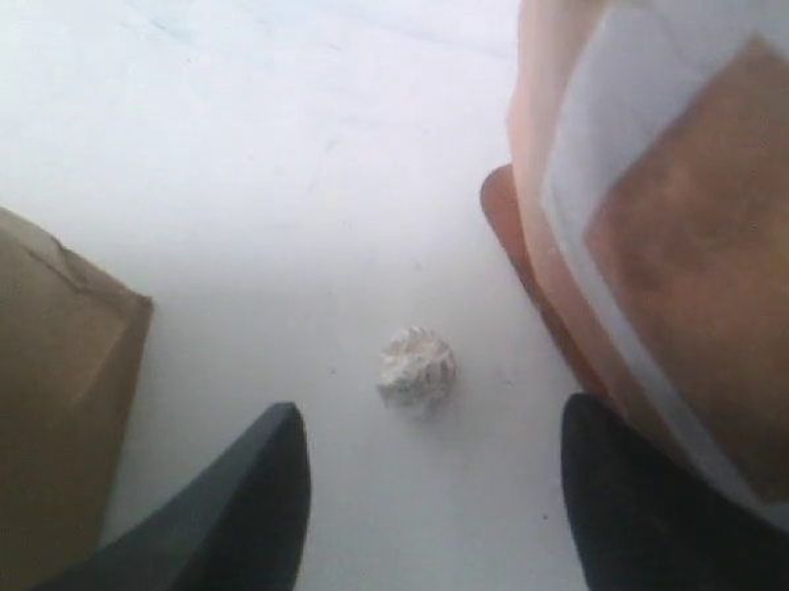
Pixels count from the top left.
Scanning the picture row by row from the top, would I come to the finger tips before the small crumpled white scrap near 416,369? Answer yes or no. no
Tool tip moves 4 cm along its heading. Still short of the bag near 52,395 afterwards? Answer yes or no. no
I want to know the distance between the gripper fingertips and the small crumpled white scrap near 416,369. 3 cm
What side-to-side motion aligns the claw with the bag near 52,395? left: 8 cm
